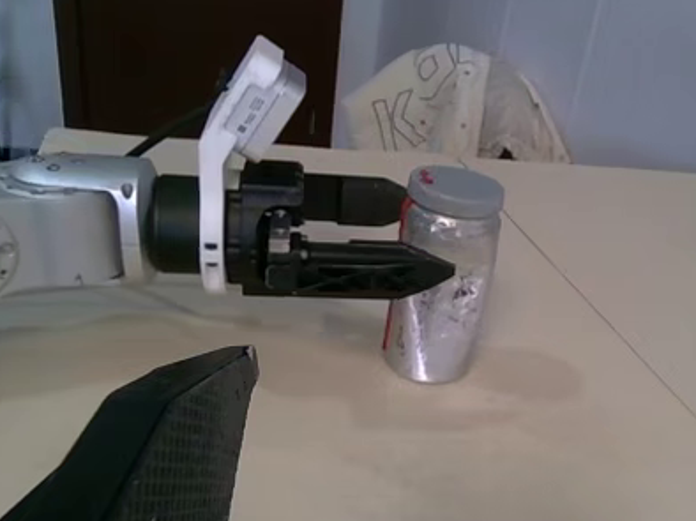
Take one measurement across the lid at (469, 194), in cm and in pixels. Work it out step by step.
Physical size ~ 4.7 cm
Edge pixels: (409, 182), (502, 201)
Apparent size = sqrt((502 - 409)**2 + (201 - 182)**2) = 95 px
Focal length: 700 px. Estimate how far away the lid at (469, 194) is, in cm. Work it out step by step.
Depth = focal length * physical size / apparent size = 700 * 4.7 / 95 = 34.6 cm
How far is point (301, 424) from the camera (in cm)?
33.9
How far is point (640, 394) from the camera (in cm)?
41.0
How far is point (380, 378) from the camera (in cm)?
38.1
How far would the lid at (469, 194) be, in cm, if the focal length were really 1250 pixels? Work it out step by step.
Depth = focal length * physical size / apparent size = 1250 * 4.7 / 95 = 61.8 cm
